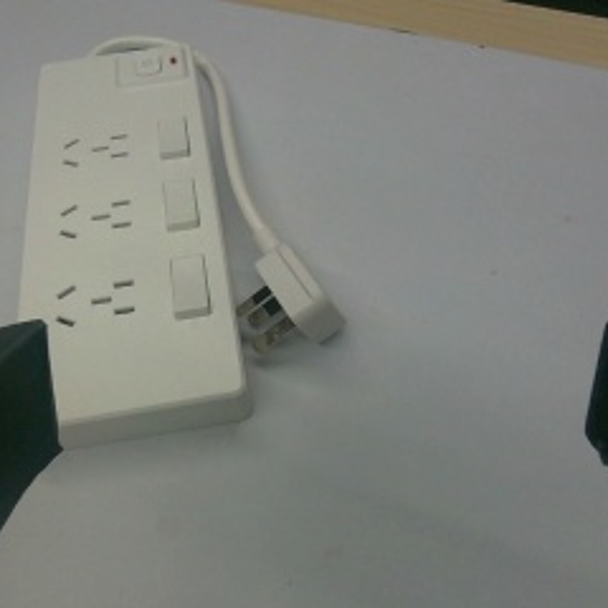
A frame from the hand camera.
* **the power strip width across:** 8.4 centimetres
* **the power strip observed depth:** 22.9 centimetres
